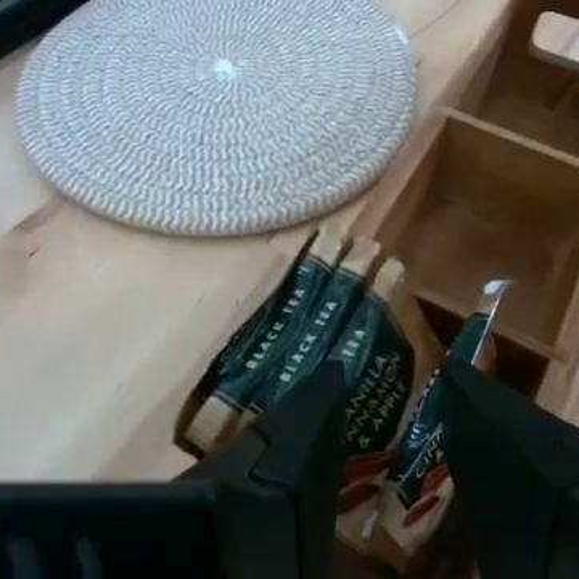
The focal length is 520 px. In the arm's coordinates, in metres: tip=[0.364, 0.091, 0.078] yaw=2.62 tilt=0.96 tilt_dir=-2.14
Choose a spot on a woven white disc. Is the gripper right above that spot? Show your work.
Woven white disc: at (214, 111)
Spot straight below the gripper: (386, 416)
Error right in the picture: about -0.070 m
Error up in the picture: about 0.165 m
Picture right, in the arm's axes = (cos(yaw), sin(yaw)) = (cos(2.62), sin(2.62)) = (-0.867, 0.498)
Picture up, in the arm's axes = (-sin(yaw), cos(yaw)) = (-0.498, -0.867)
Move = error right * picture right + error up * picture up = -0.070 * (-0.867, 0.498) + 0.165 * (-0.498, -0.867) = (-0.021, -0.178) m
Target = tip + move = (0.364, 0.091) + (-0.021, -0.178) = (0.343, -0.087) m
Length of the move = sqrt((-0.021)^2 + (-0.178)^2) = 0.179 m
Lined up (within 0.02 m)? 0.179 >= 0.02, so no
